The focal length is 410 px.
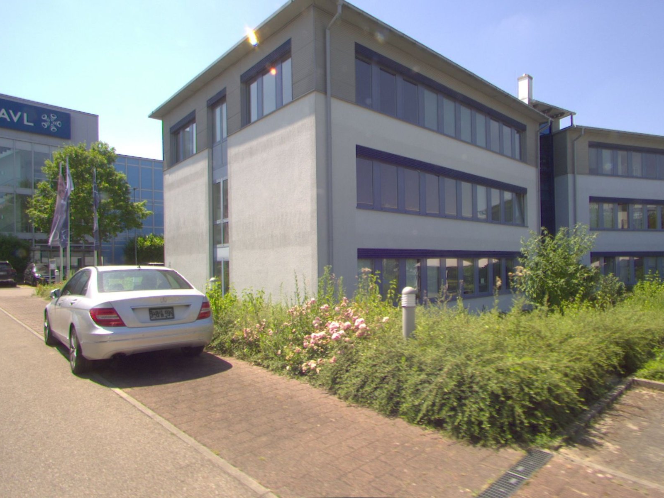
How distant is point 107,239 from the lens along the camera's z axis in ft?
111

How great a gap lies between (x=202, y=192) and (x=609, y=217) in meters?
23.5

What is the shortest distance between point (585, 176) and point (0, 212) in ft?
148

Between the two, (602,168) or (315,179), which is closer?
(315,179)

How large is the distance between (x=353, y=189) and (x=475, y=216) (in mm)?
7474

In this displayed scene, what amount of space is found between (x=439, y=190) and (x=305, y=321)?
11687mm

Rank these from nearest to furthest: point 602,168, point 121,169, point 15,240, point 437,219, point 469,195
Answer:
point 437,219
point 469,195
point 602,168
point 15,240
point 121,169

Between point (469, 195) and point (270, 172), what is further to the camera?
point (469, 195)

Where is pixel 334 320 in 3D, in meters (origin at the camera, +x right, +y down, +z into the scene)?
(0.05, 1.10, 6.48)

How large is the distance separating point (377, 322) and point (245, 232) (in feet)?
35.3

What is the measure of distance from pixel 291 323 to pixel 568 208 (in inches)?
853

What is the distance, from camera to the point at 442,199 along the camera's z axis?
16239mm

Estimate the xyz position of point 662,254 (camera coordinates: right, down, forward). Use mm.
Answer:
(21082, 304, 24880)

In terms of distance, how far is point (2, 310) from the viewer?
13.3m

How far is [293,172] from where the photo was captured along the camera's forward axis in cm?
1299

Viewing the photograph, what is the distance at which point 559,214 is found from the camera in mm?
23766

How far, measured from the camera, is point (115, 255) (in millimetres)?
40440

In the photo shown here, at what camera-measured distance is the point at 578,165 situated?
23.3 metres

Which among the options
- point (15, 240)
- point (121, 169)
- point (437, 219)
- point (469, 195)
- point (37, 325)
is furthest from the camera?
point (121, 169)

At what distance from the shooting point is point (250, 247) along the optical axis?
15.1 m

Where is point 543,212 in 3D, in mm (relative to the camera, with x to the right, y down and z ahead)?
(13055, -2179, 24430)

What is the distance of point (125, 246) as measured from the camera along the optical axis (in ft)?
135

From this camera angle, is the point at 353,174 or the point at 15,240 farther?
the point at 15,240
